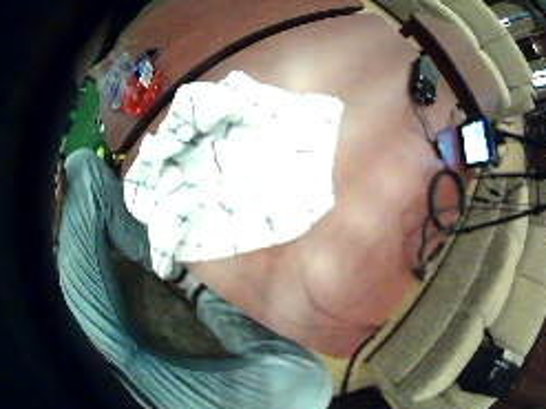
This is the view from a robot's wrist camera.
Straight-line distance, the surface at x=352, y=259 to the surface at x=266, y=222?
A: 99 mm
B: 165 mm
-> B
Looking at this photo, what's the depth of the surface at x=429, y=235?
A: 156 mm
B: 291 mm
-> B
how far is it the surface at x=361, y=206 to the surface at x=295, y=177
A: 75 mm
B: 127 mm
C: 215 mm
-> B
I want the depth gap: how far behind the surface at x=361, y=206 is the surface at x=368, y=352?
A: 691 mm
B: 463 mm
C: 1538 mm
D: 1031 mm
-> B
